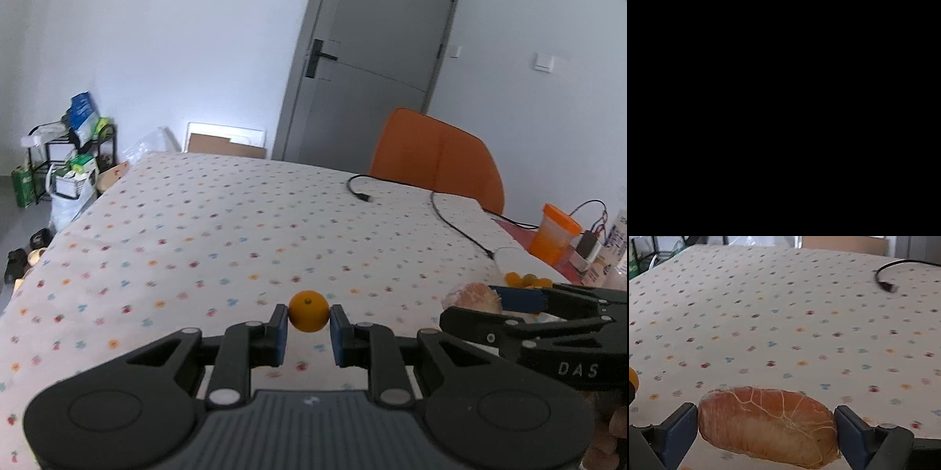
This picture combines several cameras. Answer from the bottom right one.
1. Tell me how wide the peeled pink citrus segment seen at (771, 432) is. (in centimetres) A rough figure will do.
3 centimetres
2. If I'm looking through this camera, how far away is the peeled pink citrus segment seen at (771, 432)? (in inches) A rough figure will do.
5 inches
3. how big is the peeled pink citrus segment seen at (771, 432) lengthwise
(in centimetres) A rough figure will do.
6 centimetres
